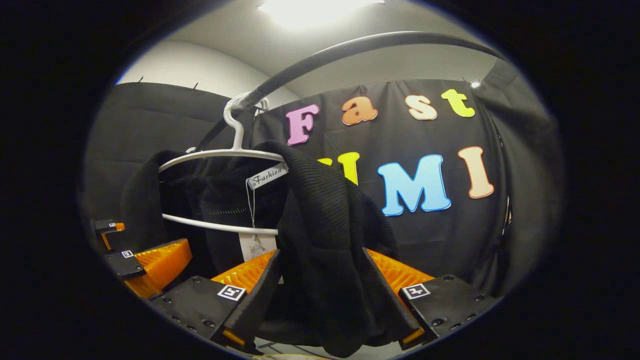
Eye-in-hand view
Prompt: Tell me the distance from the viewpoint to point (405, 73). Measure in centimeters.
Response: Estimated at 170.1 centimeters.

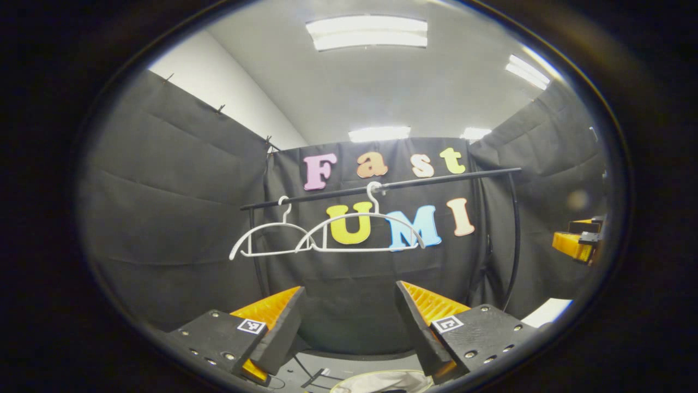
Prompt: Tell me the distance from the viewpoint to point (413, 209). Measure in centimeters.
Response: Estimated at 101.6 centimeters.

